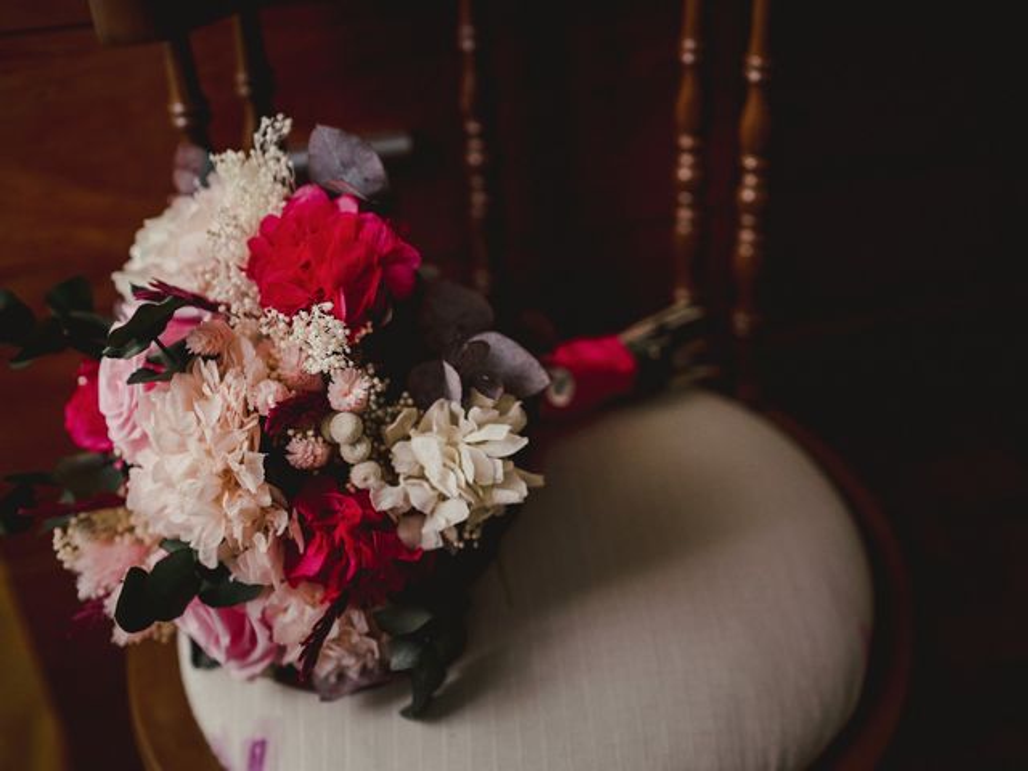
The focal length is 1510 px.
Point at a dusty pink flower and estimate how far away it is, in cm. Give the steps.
Position in the image: (129, 395)
Edge pixels: (111, 442), (182, 310)
Apparent size = √((182 - 111)² + (442 - 310)²) = 150 px
Real size ≈ 6.6 cm
Depth = focal length · real size / apparent size = 1510 · 6.6 / 150 = 66.4 cm
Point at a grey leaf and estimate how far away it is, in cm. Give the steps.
Position in the image: (508, 367)
Edge pixels: (468, 344), (545, 386)
Apparent size = √((545 - 468)² + (386 - 344)²) = 88 px
Real size ≈ 4.0 cm
Depth = focal length · real size / apparent size = 1510 · 4.0 / 88 = 68.6 cm
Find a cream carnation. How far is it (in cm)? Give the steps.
Position in the image: (204, 465)
Edge pixels: (193, 362), (216, 564)
Apparent size = √((216 - 193)² + (564 - 362)²) = 203 px
Real size ≈ 8.6 cm
Depth = focal length · real size / apparent size = 1510 · 8.6 / 203 = 64.0 cm
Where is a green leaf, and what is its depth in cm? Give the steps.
Position in the image: (142, 328)
Edge pixels: (105, 355), (180, 297)
Apparent size = √((180 - 105)² + (355 - 297)²) = 95 px
Real size ≈ 4.1 cm
Depth = focal length · real size / apparent size = 1510 · 4.1 / 95 = 65.2 cm
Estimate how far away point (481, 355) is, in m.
0.687
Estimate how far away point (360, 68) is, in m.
0.981
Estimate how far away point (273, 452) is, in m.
0.662
